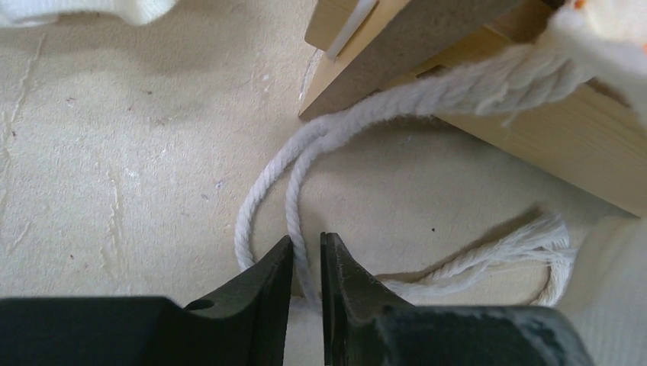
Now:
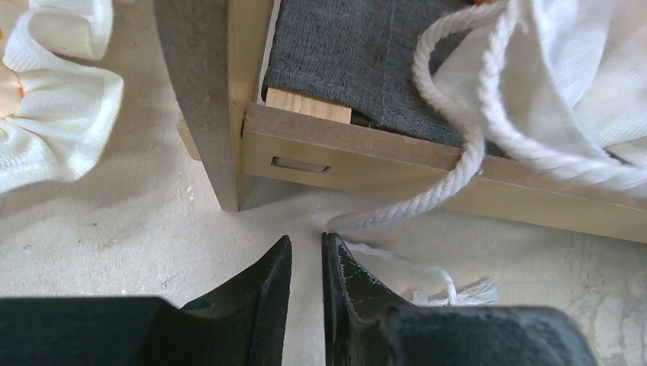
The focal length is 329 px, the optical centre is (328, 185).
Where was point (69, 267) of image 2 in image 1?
[114, 136]
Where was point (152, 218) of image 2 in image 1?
[217, 103]
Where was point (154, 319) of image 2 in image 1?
on the gripper
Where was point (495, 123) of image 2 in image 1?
out of view
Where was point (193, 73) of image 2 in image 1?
moved
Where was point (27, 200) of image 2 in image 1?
[74, 40]
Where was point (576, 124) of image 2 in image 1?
out of view
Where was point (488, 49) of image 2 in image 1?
out of view
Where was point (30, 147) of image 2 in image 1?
out of view
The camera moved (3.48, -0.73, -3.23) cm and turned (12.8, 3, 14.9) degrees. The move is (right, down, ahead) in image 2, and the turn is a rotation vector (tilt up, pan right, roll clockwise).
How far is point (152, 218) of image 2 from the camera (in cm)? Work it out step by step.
In image 1: (217, 103)
Lens distortion: small
With the camera's turn undone = (217, 103) rotated by (-12.8, -3, -14.9) degrees = (192, 210)
Parallax in x = 192 - 152 = 40 px
Pixels from centre = 192 - 328 = -136 px
Depth = (focal length * move right - pixels from centre * move ahead) / parallax = (329 * 3.48 - (-136) * (-3.23)) / 40 = (1144.92 - 439.28) / 40 = 705.64 / 40 = 17.6 cm
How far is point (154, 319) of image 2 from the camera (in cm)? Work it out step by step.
In image 1: it moves with the camera, so can't triangulate
Estimated depth ≈ 3.2 cm
